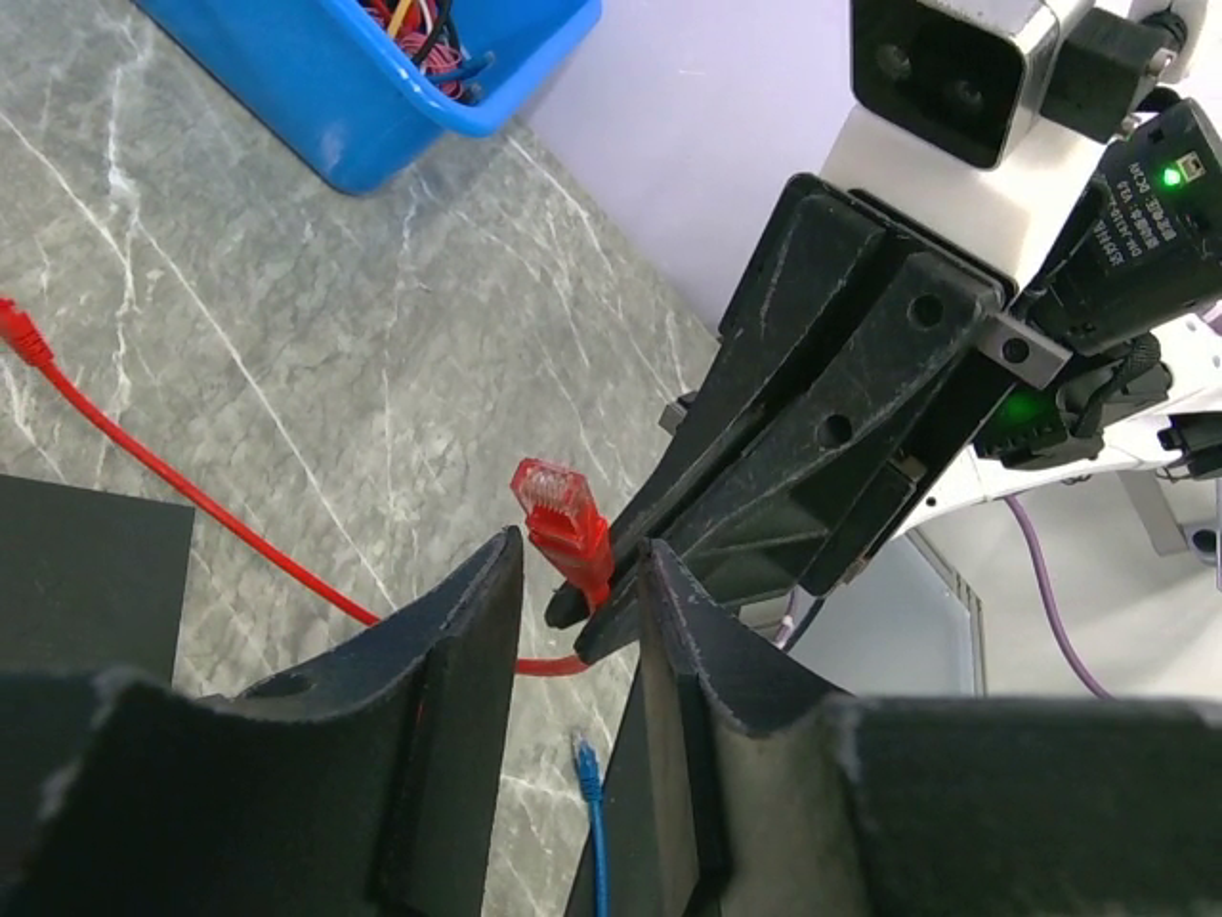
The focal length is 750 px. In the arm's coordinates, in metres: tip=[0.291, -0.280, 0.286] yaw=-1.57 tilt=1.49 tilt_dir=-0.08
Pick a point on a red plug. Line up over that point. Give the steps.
Red plug: at (566, 526)
Spot straight below the gripper: (175, 753)
Offset right in the picture ≈ -0.010 m (measured in the arm's xy plane; from this camera angle, the point appears right of the landing spot)
Offset up in the picture ≈ -0.001 m
Picture right, in the arm's axes = (cos(yaw), sin(yaw)) = (cos(-1.57), sin(-1.57)) = (0.001, -1.000)
Picture up, in the arm's axes = (-sin(yaw), cos(yaw)) = (1.000, 0.001)
Move = offset right × picture right + offset up × picture up = -0.010 × (0.001, -1.000) + (-0.001) × (1.000, 0.001) = (-0.001, 0.010) m
Goal = tip + move = (0.291, -0.280) + (-0.001, 0.010) = (0.290, -0.270) m
Distance to move = √((-0.001)² + 0.010²) = 0.010 m
Lined up before the move (within 0.02 m)? 0.010 < 0.02, so yes
